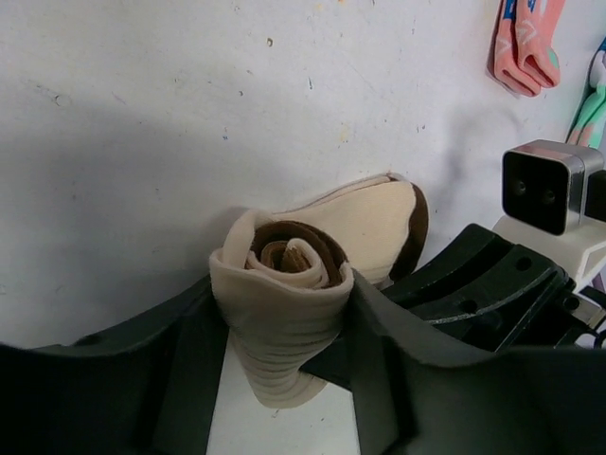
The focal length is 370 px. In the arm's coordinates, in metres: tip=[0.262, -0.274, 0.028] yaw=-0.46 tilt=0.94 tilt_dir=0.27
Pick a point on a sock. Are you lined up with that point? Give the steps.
Sock: at (537, 16)
Spot straight below the gripper: (256, 260)
Offset right in the picture: about 0.225 m
Offset up in the picture: about 0.126 m
Picture right, in the arm's axes = (cos(yaw), sin(yaw)) = (cos(-0.46), sin(-0.46)) = (0.896, -0.444)
Picture up, in the arm's axes = (-sin(yaw), cos(yaw)) = (0.444, 0.896)
Move = offset right * picture right + offset up * picture up = 0.225 * (0.896, -0.444) + 0.126 * (0.444, 0.896) = (0.258, 0.013) m
Target = tip + move = (0.262, -0.274) + (0.258, 0.013) = (0.520, -0.261) m
Distance to move = sqrt(0.258^2 + 0.013^2) = 0.258 m
Lined up (within 0.02 m)? 0.258 >= 0.02, so no
